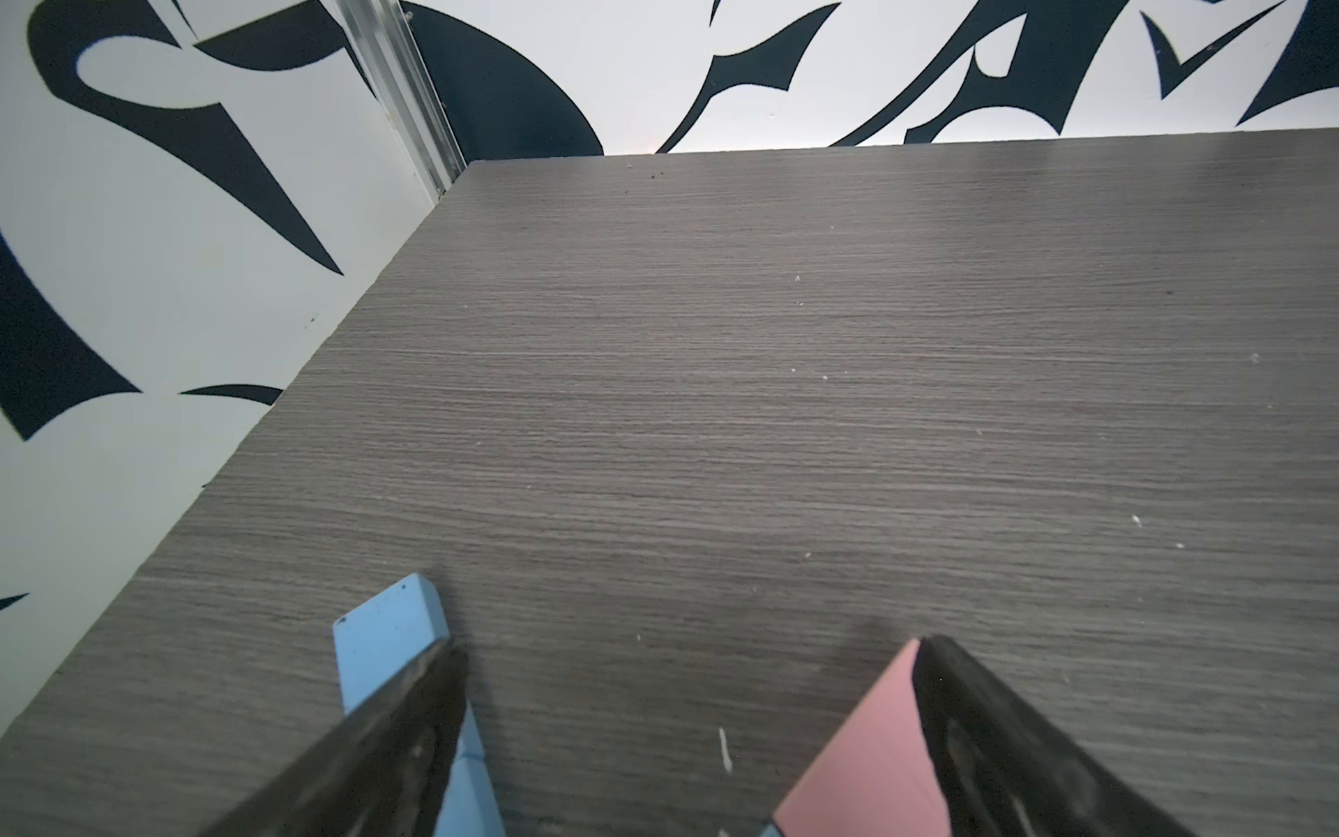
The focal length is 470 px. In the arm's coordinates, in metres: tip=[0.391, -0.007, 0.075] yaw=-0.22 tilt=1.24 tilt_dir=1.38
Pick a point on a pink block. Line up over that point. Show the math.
Pink block: pixel (870, 747)
Going straight down, the gripper lands at: (696, 734)
Gap right in the picture ~ 0.048 m
Gap up in the picture ~ -0.004 m
Picture right, in the arm's axes = (cos(yaw), sin(yaw)) = (cos(-0.22), sin(-0.22)) = (0.976, -0.218)
Picture up, in the arm's axes = (-sin(yaw), cos(yaw)) = (0.218, 0.976)
Move = gap right * picture right + gap up * picture up = 0.048 * (0.976, -0.218) + (-0.004) * (0.218, 0.976) = (0.046, -0.014) m
Target = tip + move = (0.391, -0.007) + (0.046, -0.014) = (0.437, -0.021) m
Distance to move = sqrt(0.046**2 + (-0.014)**2) = 0.048 m
Already lined up (within 0.02 m)? 0.048 >= 0.02, so no
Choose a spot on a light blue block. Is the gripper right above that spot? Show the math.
Light blue block: pixel (388, 637)
Going straight down, the gripper lands at: (696, 734)
Gap right in the picture ~ -0.096 m
Gap up in the picture ~ 0.024 m
Picture right, in the arm's axes = (cos(yaw), sin(yaw)) = (cos(-0.22), sin(-0.22)) = (0.976, -0.218)
Picture up, in the arm's axes = (-sin(yaw), cos(yaw)) = (0.218, 0.976)
Move = gap right * picture right + gap up * picture up = -0.096 * (0.976, -0.218) + 0.024 * (0.218, 0.976) = (-0.088, 0.044) m
Target = tip + move = (0.391, -0.007) + (-0.088, 0.044) = (0.303, 0.037) m
Distance to move = sqrt((-0.088)**2 + 0.044**2) = 0.098 m
Lined up (within 0.02 m)? 0.098 >= 0.02, so no
